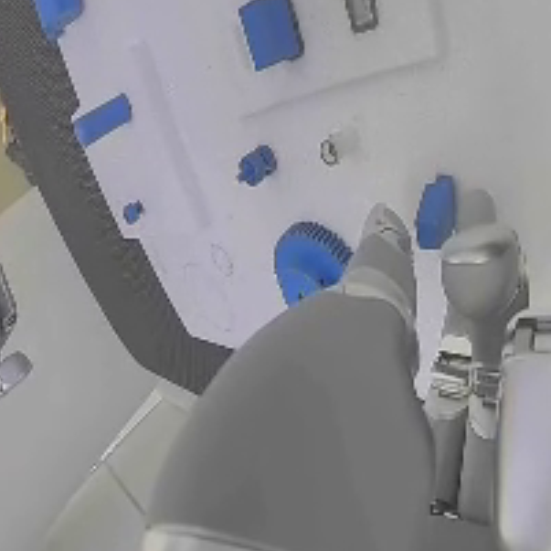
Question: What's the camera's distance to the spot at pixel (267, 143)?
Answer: 196 millimetres

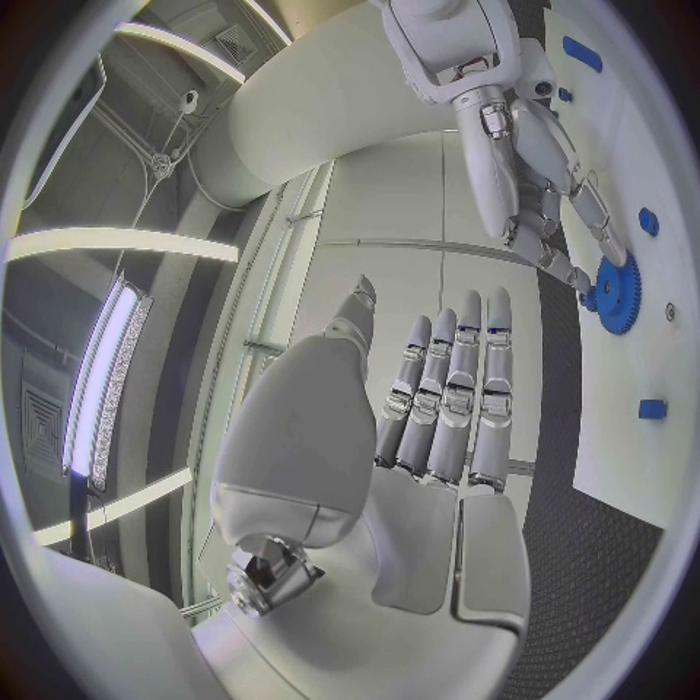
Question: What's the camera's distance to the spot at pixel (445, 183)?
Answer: 919 millimetres

